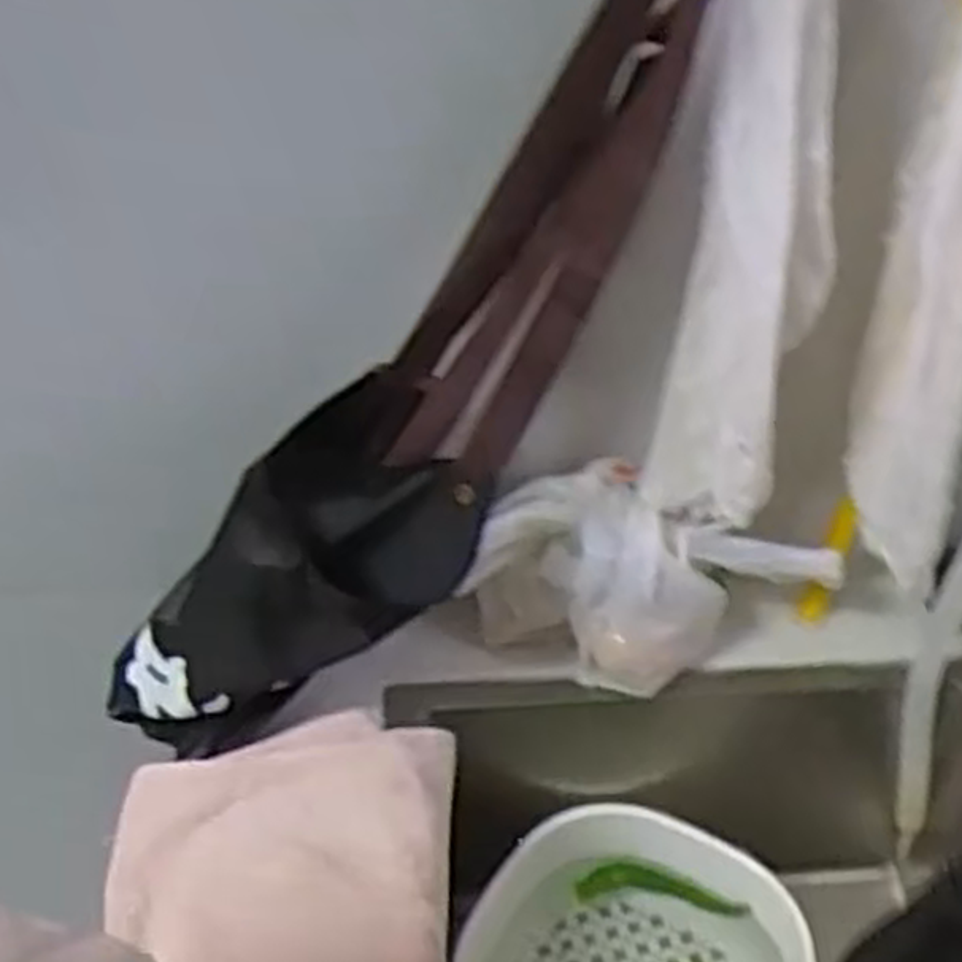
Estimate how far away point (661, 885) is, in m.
0.77
